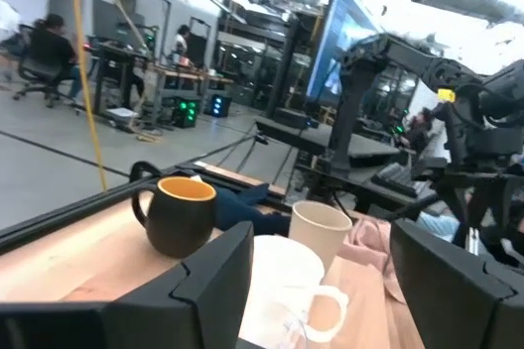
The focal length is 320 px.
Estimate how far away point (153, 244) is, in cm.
49.6
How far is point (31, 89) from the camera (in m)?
3.957
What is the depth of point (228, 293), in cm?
7.8
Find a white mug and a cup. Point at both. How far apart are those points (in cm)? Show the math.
White mug: at (288, 271), depth ≈ 32.4 cm
Cup: at (178, 222), depth ≈ 47.2 cm
Difference across the image ≈ 16.8 cm
Depth difference = 47.2 - 32.4 = 14.8 cm
Straight-line distance = √(difference across the image² + depth difference²) = √(16.8² + 14.8²) = 22.4 cm
